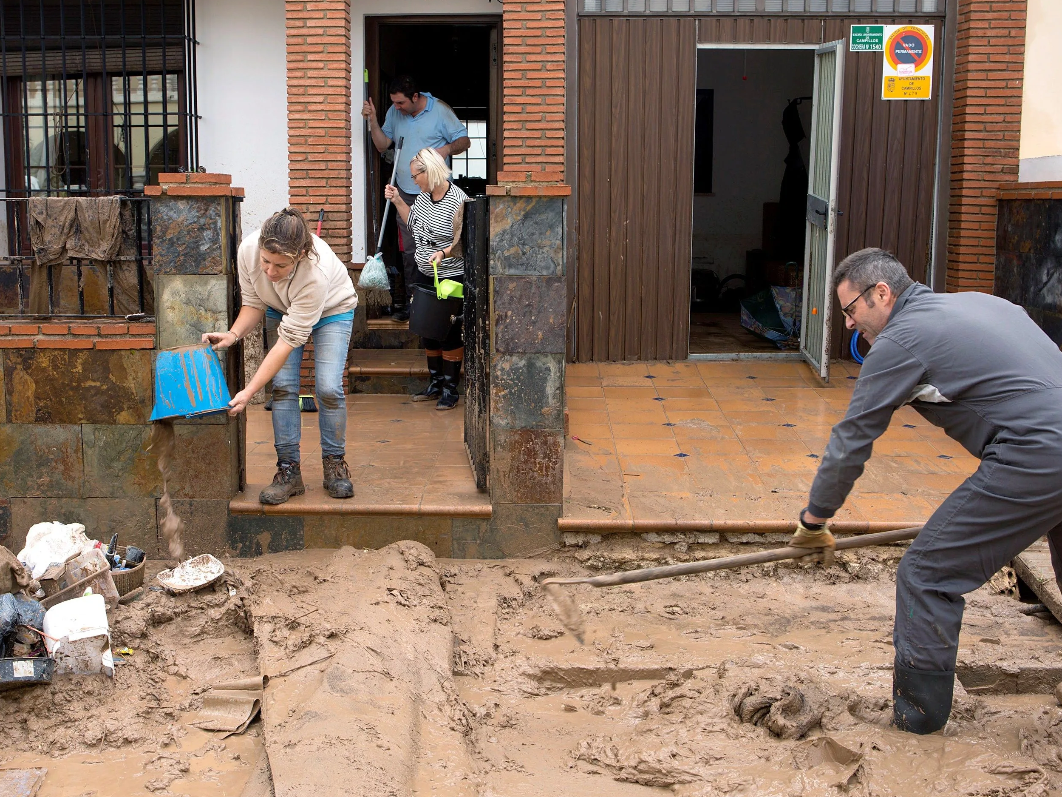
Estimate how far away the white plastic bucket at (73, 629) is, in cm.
447.3
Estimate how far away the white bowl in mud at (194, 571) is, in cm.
531.6
